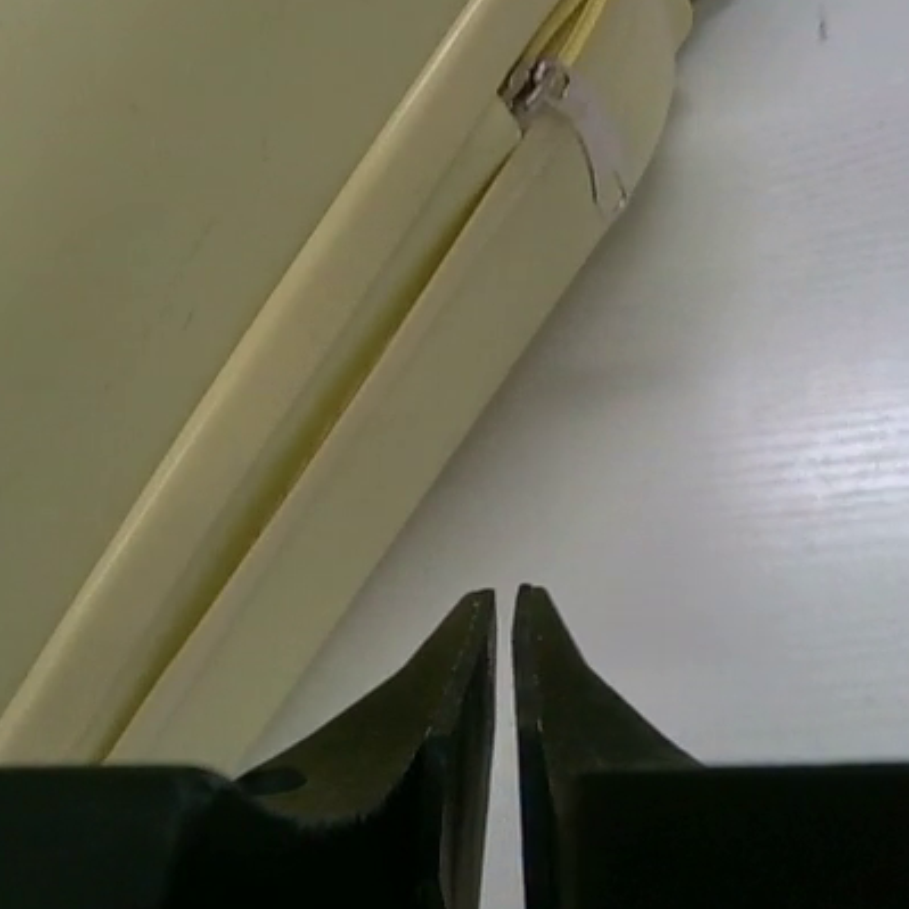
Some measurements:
[request] If objects were handed over in order from the top of the image to the bottom, which of the zip at (545, 85) or the luggage at (197, 228) would be handed over last? Format: JSON
[reply] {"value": "the luggage"}
[request] Someone named the side of the zip at (545, 85) that the luggage at (197, 228) is on and got it right. Which side did they name, right or left? Format: JSON
[reply] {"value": "left"}
[request] If something were placed exactly halfway between the zip at (545, 85) and the luggage at (197, 228), would it appear to the right of the zip at (545, 85)? Format: JSON
[reply] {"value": "no"}
